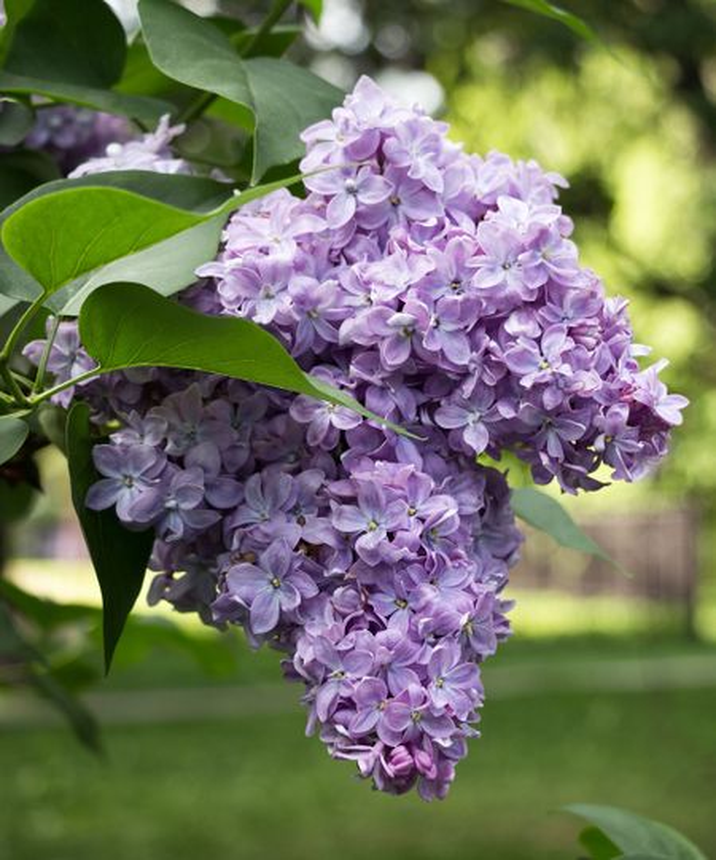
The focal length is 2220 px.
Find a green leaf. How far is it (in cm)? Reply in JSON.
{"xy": [191, 344], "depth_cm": 53.2}
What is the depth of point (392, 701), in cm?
53.1
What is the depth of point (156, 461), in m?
0.568
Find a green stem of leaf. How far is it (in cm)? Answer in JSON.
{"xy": [45, 355], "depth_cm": 56.1}
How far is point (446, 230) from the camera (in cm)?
57.2
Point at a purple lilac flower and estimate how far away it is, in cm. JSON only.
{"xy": [365, 492], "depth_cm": 54.6}
